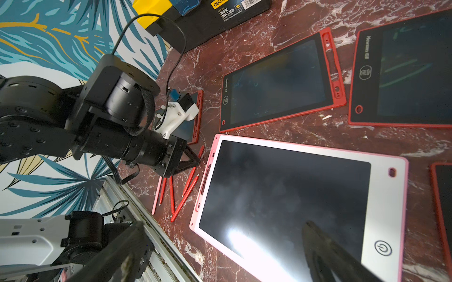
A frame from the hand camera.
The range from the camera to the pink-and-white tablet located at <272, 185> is 249 millimeters.
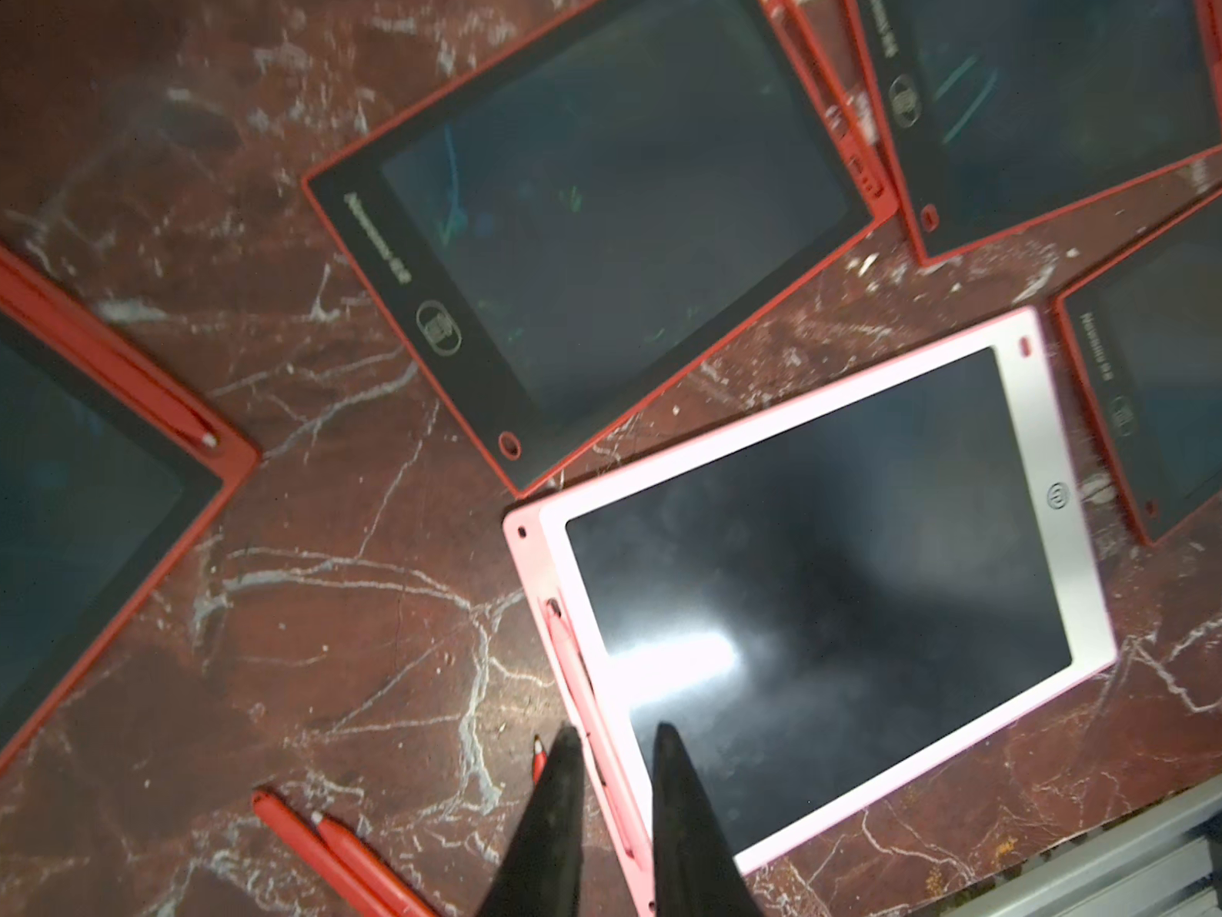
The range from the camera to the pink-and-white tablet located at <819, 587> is 245 millimeters.
